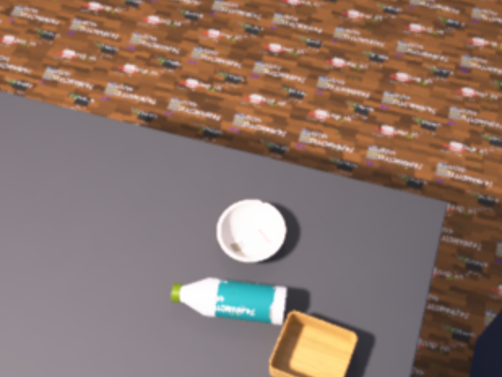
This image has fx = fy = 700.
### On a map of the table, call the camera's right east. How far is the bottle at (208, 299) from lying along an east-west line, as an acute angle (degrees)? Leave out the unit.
9

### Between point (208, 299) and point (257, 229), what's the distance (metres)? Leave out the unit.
0.17

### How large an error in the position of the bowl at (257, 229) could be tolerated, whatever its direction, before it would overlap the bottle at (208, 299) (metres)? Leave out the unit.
0.04

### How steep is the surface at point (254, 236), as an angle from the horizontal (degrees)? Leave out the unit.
0

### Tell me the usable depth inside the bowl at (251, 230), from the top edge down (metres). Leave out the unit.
0.03

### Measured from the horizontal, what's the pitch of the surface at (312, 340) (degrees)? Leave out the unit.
0

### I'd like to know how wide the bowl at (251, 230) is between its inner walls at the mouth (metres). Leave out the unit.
0.10

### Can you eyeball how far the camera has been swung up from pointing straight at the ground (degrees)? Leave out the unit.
29

